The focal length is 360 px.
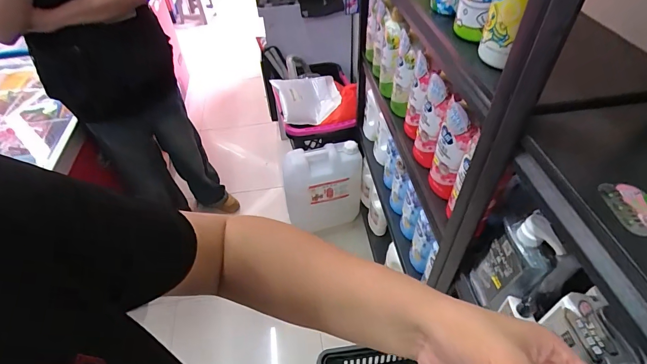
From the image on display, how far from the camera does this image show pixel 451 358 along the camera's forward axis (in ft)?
0.867

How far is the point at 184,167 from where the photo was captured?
5.318 feet

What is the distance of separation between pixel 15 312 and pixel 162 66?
1.259 metres

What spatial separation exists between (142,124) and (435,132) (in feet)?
3.622

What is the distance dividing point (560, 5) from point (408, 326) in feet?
1.220

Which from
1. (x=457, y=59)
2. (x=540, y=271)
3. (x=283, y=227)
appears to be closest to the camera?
(x=283, y=227)

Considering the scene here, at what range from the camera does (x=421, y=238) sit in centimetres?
100.9

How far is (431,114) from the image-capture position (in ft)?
2.674

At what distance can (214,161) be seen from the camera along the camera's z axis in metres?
2.588

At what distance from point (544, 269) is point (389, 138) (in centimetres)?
78.9

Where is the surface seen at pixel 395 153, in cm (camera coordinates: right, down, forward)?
(24.0, -9.6, 121.2)

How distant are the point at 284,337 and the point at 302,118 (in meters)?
0.998

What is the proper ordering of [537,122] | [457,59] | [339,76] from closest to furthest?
[537,122] < [457,59] < [339,76]

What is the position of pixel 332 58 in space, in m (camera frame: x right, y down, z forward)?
(0.054, -0.735, 2.169)

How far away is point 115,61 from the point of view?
1.239m

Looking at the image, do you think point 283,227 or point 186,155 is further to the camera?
point 186,155

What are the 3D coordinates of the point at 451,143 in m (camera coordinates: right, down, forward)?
(0.261, -0.078, 0.740)

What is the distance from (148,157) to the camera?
1.425m

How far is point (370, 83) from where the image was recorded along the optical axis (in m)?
1.474

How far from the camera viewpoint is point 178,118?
4.837 ft

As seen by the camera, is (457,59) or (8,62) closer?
(457,59)

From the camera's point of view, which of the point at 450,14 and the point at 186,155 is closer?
the point at 450,14

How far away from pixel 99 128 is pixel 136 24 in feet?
1.276
